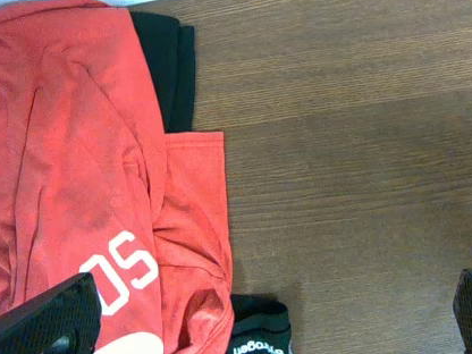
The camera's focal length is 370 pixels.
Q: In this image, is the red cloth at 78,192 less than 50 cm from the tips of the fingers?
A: Yes
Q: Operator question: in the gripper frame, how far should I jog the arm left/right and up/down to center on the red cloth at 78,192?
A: Left by 18.4 cm and down by 10.2 cm
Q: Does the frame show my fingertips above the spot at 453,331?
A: Yes
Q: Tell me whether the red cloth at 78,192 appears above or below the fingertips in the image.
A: Above
